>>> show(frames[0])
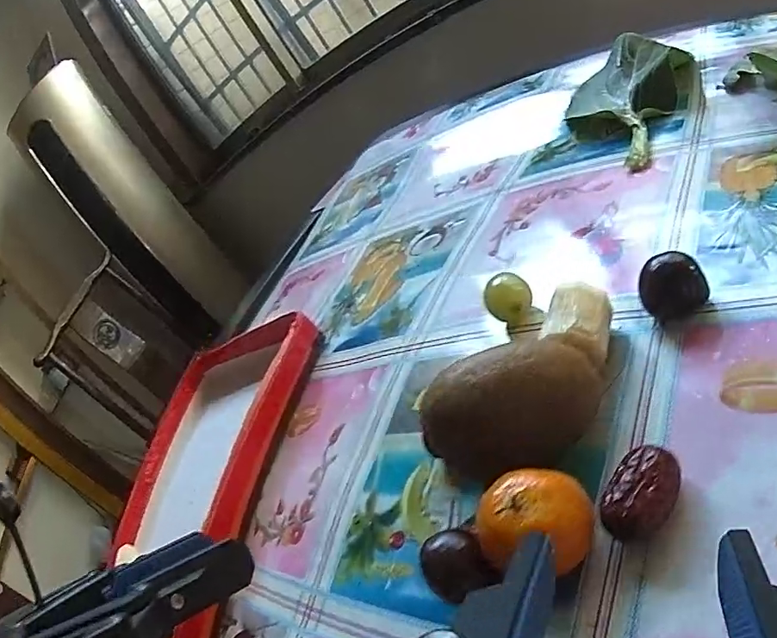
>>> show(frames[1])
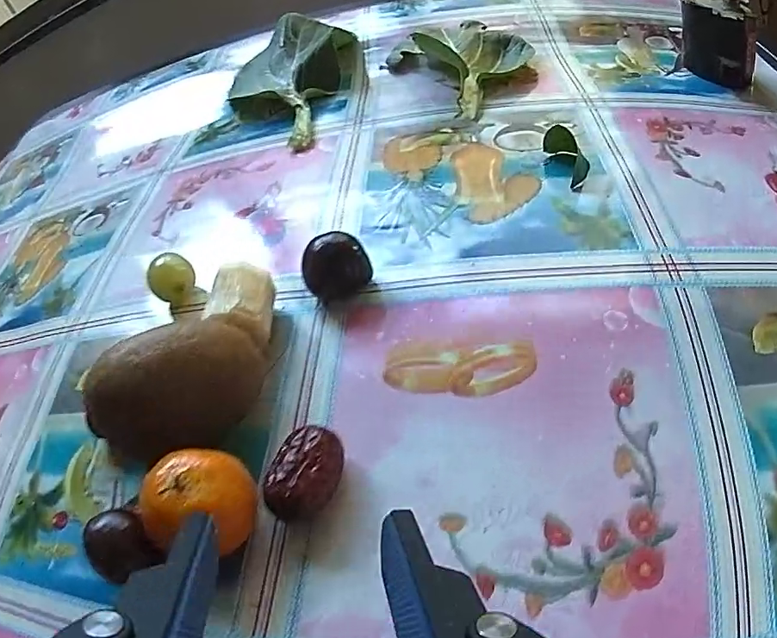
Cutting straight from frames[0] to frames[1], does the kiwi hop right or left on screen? left
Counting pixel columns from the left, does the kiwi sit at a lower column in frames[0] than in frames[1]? no
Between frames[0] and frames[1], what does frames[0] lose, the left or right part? right
